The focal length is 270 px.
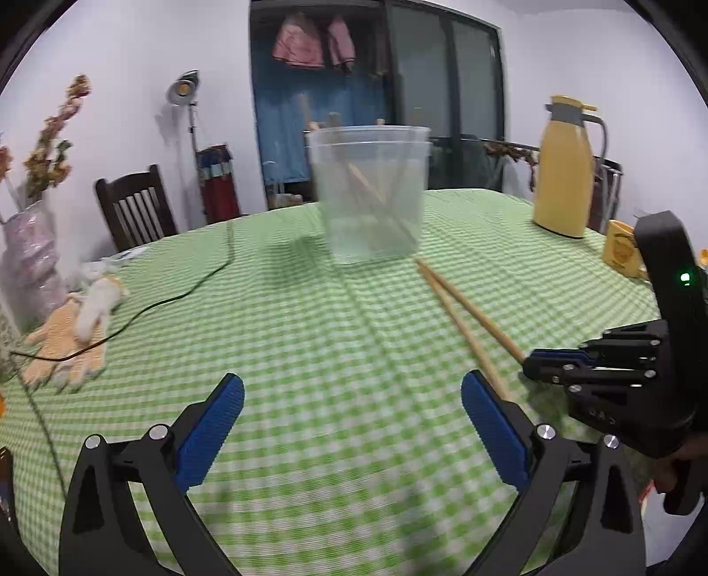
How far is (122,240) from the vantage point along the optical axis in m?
0.58

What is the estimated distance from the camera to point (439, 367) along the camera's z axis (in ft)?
0.65

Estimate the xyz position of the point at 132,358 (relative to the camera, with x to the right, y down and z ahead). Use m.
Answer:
(-0.233, 0.064, 0.217)

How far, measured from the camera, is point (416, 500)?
0.375 ft

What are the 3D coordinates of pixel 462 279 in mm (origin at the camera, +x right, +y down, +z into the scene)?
(134, -23, 306)

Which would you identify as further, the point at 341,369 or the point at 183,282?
the point at 183,282

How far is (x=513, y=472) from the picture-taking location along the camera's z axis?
0.06m

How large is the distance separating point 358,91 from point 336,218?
124.10 inches

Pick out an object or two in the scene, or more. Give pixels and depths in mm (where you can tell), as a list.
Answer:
- clear plastic cup (370, 195)
- dark wooden chair (134, 208): 650 mm
- black cable (180, 297)
- yellow thermos (564, 168): 374 mm

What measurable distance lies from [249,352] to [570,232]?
0.62m

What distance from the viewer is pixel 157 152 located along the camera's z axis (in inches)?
43.75

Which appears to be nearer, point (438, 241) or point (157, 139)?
point (438, 241)

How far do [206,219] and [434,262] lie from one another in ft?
5.50

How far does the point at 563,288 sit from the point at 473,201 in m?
0.44

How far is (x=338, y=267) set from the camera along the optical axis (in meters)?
0.35

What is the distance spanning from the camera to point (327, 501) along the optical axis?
0.12m

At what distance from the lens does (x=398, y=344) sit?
0.733ft

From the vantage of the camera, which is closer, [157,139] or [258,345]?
[258,345]
